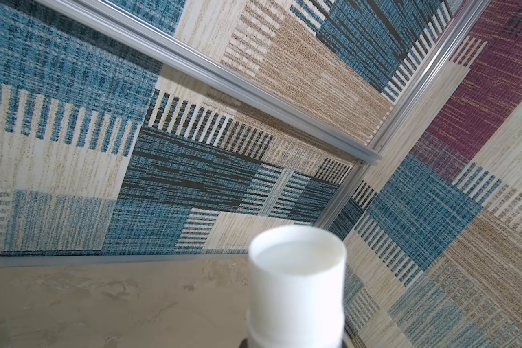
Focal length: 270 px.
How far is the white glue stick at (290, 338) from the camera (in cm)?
6.7
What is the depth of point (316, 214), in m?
0.86
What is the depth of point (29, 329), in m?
0.37
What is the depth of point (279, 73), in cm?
50.4
